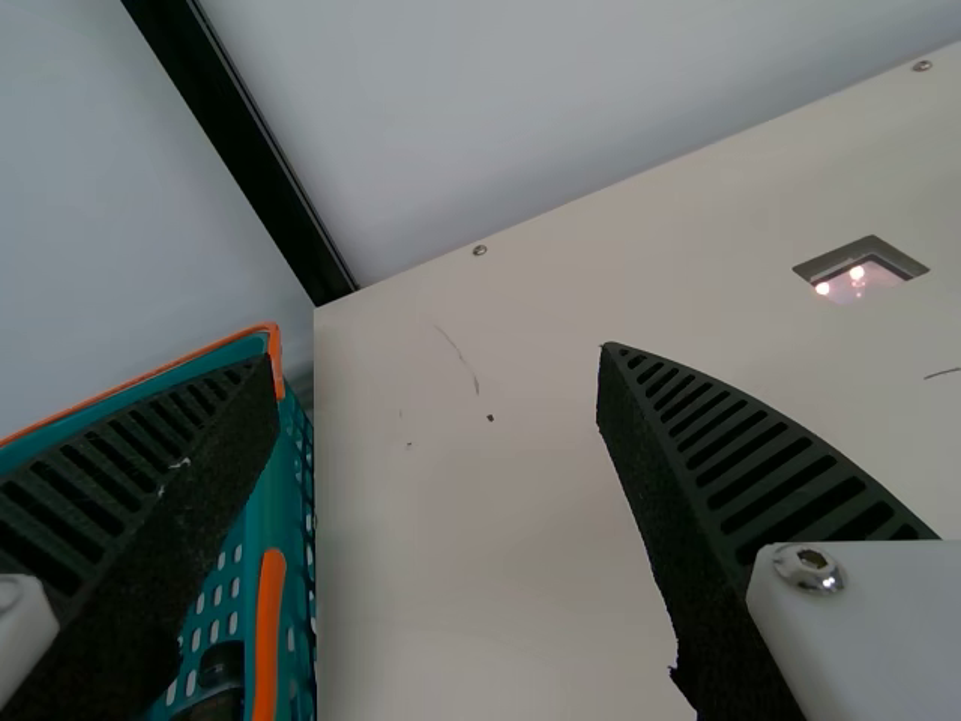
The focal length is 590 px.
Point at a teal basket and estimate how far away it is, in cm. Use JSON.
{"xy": [296, 496], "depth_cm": 35.9}
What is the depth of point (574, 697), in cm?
26.3
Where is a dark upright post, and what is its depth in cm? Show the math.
Pixel: (248, 152)
Endpoints: (221, 156), (268, 127)
Size in pixels = sqrt((268 - 221)**2 + (156 - 127)**2) = 55 px
Actual size ~ 4.4 cm
Distance = focal length * actual size / size in pixels = 590 * 4.4 / 55 = 47.2 cm
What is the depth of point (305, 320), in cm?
60.9
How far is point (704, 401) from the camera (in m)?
0.103
